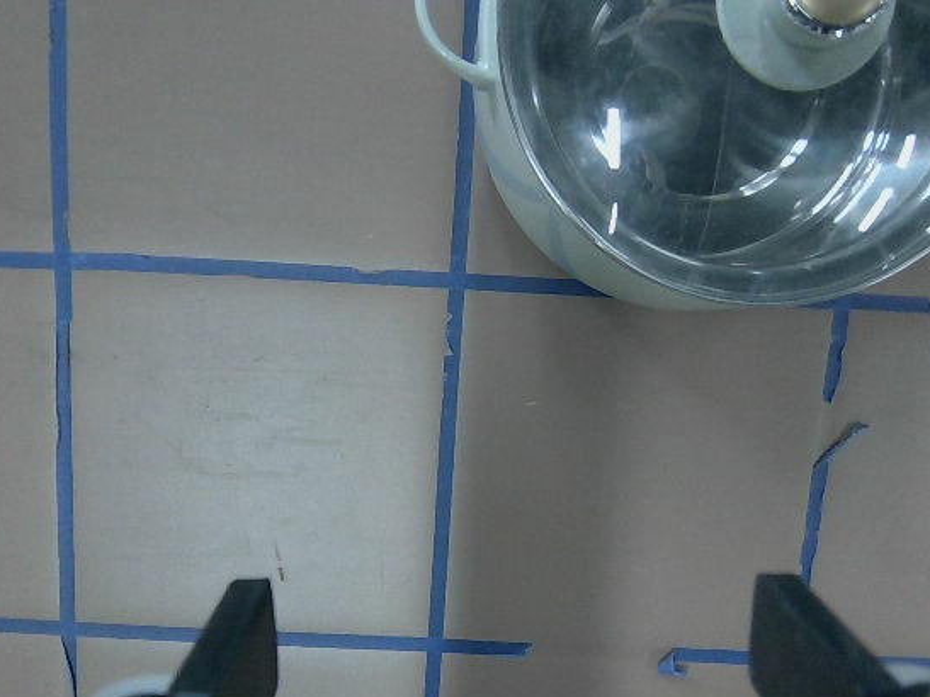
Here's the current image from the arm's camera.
For alignment with the pot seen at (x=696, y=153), the direction of travel is right.
The pot lies ahead of the gripper tips, along the gripper axis, by 11.6 inches.
The vertical component of the pot's offset from the gripper axis, in the wrist image, is 4.5 inches up.
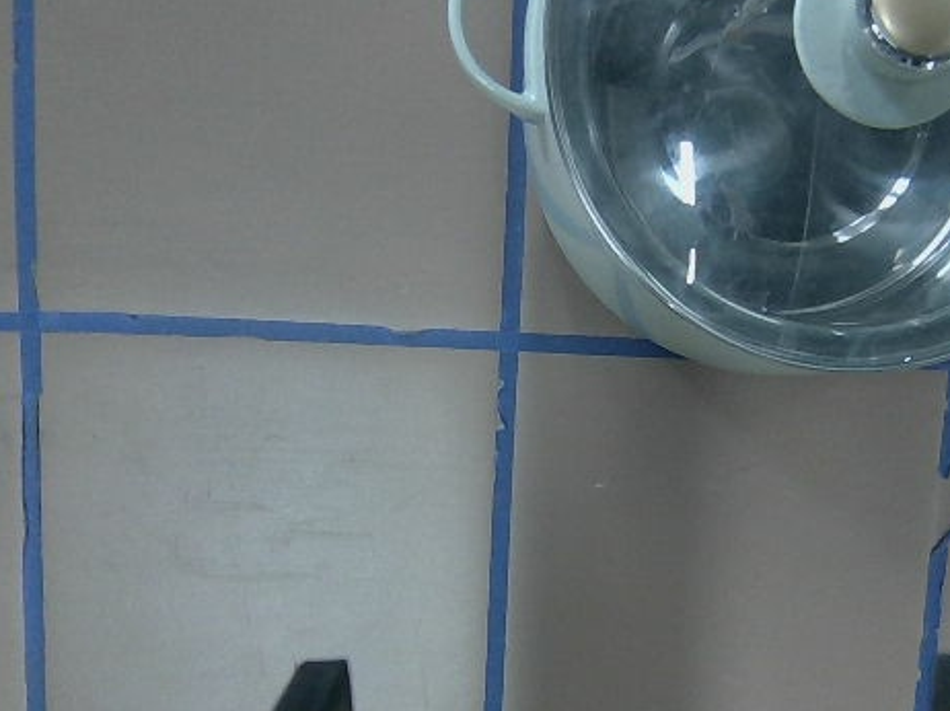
For alignment with the pot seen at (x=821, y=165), the direction of travel is right.
The pot lies ahead of the gripper tips, along the gripper axis, by 12.1 inches.
The vertical component of the pot's offset from the gripper axis, in the wrist image, is 4.3 inches up.
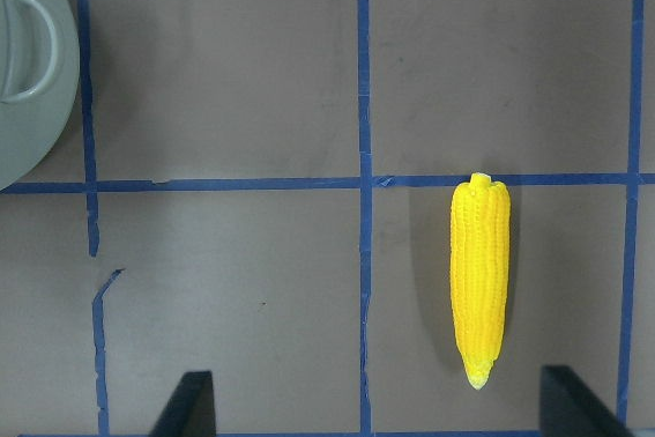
For alignment with the corn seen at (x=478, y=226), the direction of travel is right.
The corn lies ahead of the gripper tips, along the gripper axis, by 10.8 inches.
